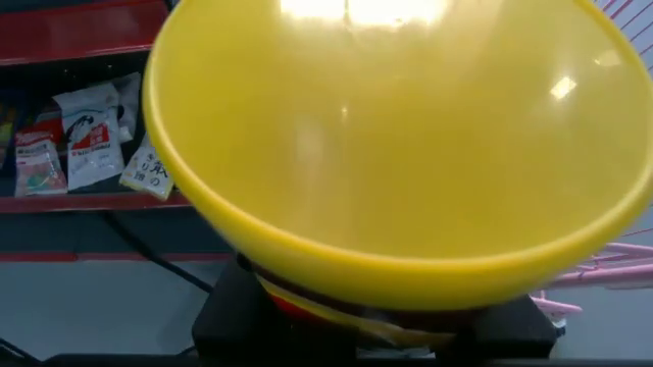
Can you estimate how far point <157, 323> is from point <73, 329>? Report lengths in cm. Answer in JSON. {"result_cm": 30.8}
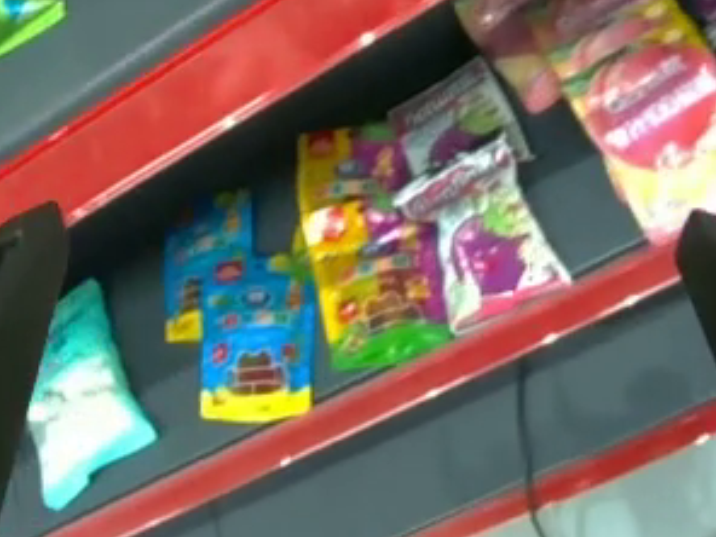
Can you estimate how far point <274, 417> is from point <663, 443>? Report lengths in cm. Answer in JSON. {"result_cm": 51.0}
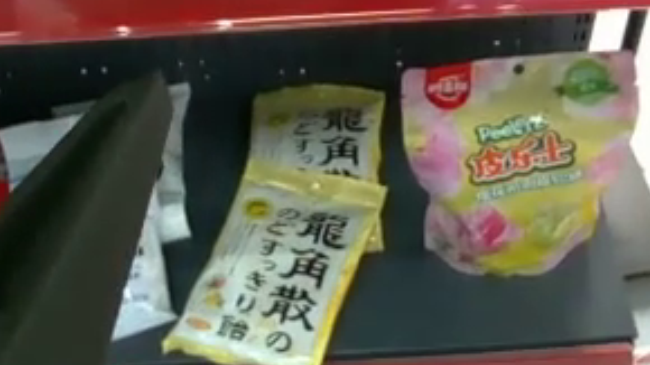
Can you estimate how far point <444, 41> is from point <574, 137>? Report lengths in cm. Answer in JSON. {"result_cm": 21.9}
